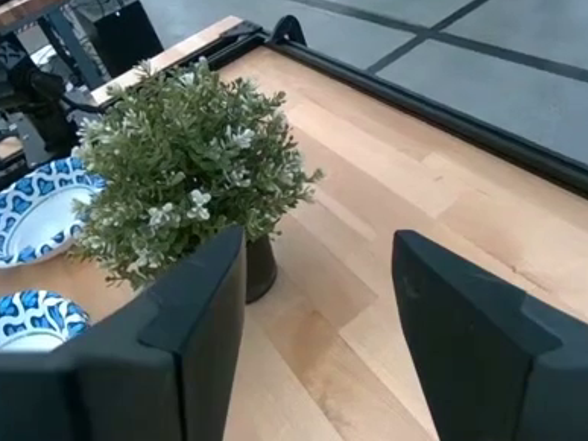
Compared with the fingertips, the potted plant located at (193, 169) sits off to the side by 3in left.
The gripper's remaining advance to be level with the potted plant located at (193, 169) is 9in.
